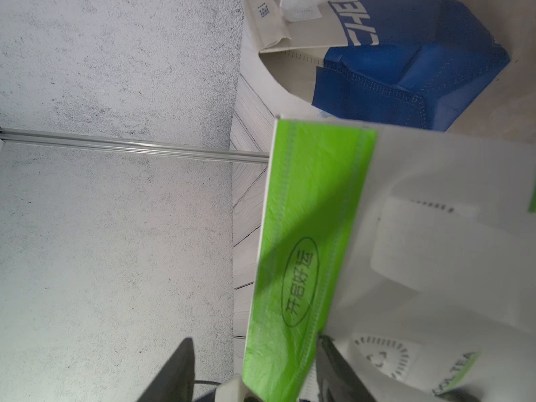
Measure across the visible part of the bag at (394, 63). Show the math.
Physical size ≈ 24.2 cm
Endpoints: (263, 63), (507, 63)
Size in the image = 507 - 263 = 244 px
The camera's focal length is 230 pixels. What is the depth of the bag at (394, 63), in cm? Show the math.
Distance = focal length · physical size / size in the image = 230 · 24.2 / 244 = 22.8 cm
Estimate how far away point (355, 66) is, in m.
0.25
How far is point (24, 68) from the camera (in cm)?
49.7
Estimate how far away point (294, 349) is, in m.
0.10
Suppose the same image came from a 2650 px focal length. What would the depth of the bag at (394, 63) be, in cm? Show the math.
Distance = focal length · physical size / size in the image = 2650 · 24.2 / 244 = 262.8 cm
